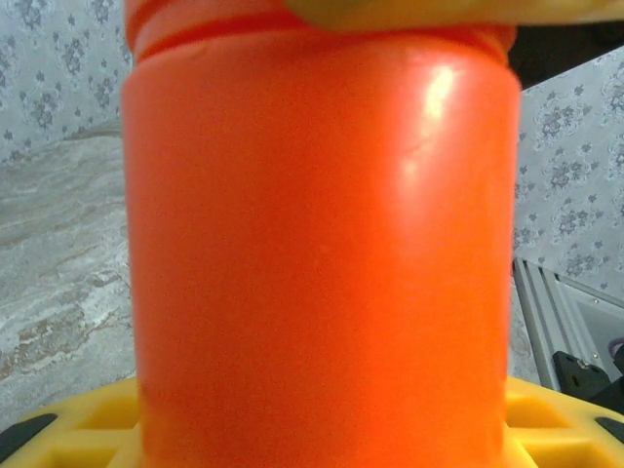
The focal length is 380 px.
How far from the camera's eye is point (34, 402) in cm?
27.6

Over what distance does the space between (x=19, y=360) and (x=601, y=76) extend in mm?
721

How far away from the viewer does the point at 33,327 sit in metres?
0.32

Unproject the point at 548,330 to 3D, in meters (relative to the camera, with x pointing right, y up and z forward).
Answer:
(0.329, -0.135, 0.537)

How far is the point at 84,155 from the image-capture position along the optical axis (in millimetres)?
524

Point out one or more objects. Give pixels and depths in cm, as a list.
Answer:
- bottle wall (321,253): 4.5 cm

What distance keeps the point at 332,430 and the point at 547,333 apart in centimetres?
59.1

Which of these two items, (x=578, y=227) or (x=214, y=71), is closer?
(x=214, y=71)

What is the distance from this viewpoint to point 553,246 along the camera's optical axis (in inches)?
25.58

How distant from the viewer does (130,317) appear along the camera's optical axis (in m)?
0.35

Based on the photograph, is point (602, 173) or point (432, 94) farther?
point (602, 173)

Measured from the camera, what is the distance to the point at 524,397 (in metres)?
0.07

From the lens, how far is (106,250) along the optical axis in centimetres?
40.8

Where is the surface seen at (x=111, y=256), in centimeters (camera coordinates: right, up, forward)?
(-21.7, -2.4, 40.2)

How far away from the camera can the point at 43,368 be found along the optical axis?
29.6 cm

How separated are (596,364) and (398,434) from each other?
1.989 ft

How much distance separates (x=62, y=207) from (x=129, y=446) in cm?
46.8

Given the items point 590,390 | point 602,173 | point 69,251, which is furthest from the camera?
point 602,173
